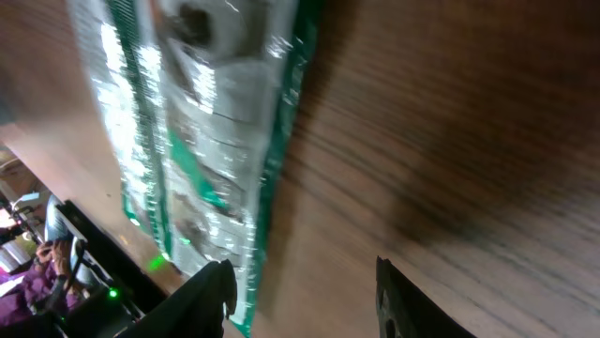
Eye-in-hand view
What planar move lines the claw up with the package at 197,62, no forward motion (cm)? left: 2.8 and up: 6.3
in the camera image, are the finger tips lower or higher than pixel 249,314 higher
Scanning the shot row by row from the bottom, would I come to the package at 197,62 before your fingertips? no
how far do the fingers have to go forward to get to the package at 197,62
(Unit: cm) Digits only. 1.8
